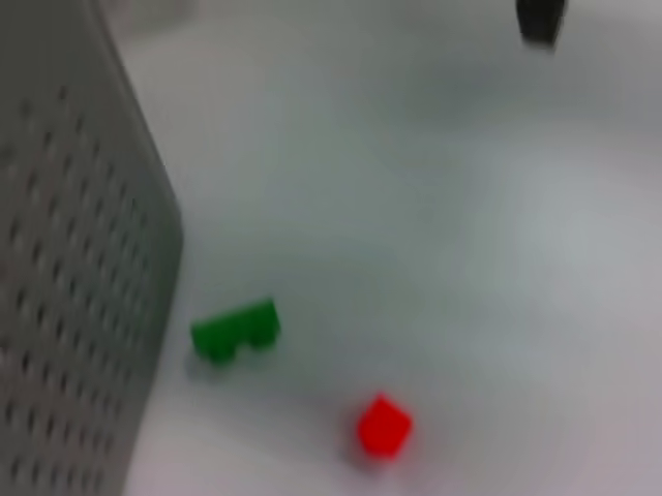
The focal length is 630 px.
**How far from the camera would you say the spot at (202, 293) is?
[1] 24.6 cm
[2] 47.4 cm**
[1]

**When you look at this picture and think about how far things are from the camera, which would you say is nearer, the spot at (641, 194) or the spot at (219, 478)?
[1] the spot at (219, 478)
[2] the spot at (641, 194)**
[1]

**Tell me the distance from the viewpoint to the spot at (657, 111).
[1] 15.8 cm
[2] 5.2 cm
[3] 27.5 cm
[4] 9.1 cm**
[3]

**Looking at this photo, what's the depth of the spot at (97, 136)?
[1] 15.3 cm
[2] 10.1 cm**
[1]

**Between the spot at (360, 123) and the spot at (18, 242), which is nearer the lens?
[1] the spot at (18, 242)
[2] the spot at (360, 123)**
[1]

